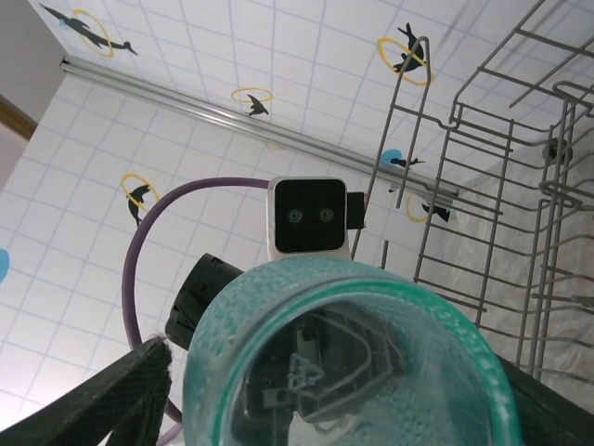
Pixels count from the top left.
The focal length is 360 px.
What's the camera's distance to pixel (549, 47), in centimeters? 43.3 centimeters.
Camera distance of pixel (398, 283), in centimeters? 7.1 centimeters.
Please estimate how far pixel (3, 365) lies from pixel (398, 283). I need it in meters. 0.920 meters.
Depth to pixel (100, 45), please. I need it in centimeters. 74.8 centimeters.
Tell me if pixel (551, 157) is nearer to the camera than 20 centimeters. Nope.
